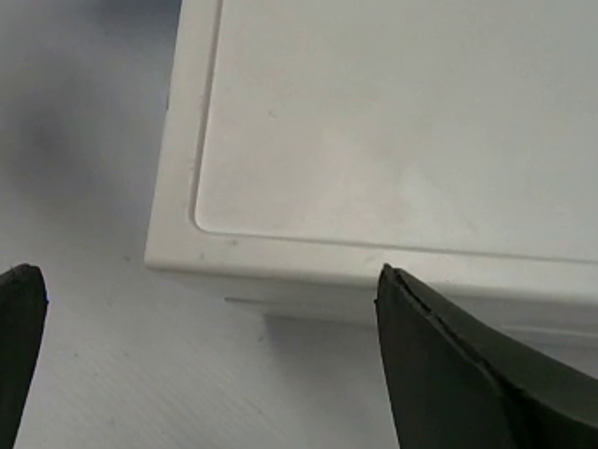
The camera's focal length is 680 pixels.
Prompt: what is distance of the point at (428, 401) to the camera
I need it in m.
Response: Looks like 0.11 m.

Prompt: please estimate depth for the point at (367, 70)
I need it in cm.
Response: I'd say 17 cm.

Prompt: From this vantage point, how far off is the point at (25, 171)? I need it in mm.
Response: About 344 mm.

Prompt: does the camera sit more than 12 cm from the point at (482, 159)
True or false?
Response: True.

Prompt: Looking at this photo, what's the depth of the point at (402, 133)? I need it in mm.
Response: 161 mm from the camera.

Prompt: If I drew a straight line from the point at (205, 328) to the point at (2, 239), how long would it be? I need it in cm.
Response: Approximately 12 cm.

